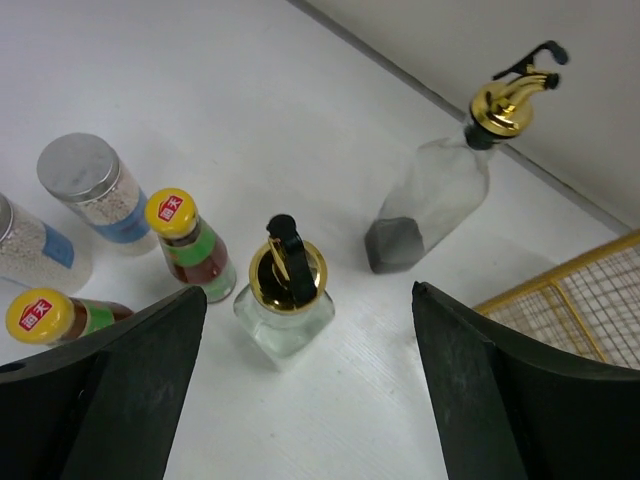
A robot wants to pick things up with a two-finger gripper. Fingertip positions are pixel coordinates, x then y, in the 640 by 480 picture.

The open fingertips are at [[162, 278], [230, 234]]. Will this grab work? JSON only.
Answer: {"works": false, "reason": "slips"}

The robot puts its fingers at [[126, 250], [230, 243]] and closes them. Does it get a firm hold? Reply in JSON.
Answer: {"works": true}

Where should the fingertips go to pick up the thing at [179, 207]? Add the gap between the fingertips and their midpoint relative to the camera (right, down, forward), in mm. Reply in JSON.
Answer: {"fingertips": [[148, 253], [218, 215]], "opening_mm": 56, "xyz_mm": [-100, -7, 285]}

